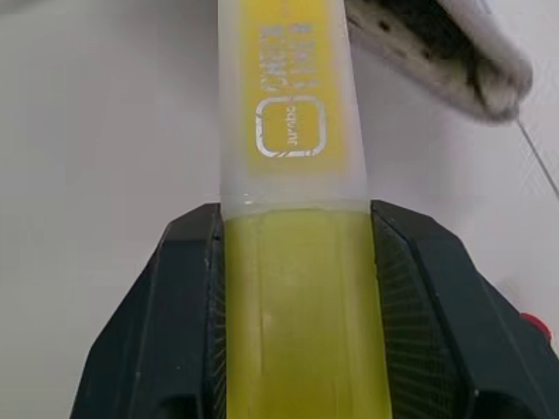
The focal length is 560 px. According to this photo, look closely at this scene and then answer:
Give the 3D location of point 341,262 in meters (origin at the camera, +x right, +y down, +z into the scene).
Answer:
(0.009, 0.008, 0.087)

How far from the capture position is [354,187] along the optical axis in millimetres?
92

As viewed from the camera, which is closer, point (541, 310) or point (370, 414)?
point (370, 414)

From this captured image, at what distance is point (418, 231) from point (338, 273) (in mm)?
14

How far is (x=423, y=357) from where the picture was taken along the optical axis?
68mm

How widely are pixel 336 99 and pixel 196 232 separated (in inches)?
1.40

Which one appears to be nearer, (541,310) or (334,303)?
(334,303)

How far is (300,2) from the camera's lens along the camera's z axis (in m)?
0.104

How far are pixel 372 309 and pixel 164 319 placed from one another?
3.4 centimetres

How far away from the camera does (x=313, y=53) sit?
100 mm

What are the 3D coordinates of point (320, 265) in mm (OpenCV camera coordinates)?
(6, 8, 86)

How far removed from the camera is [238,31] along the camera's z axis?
0.334 ft

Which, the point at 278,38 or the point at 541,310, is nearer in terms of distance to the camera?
the point at 278,38

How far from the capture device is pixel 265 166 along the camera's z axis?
0.301 ft

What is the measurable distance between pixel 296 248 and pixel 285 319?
0.011 metres

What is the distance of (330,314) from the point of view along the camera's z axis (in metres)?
0.084

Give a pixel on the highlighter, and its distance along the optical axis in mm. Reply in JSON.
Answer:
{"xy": [290, 123], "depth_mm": 95}

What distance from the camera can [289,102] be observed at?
0.096 meters
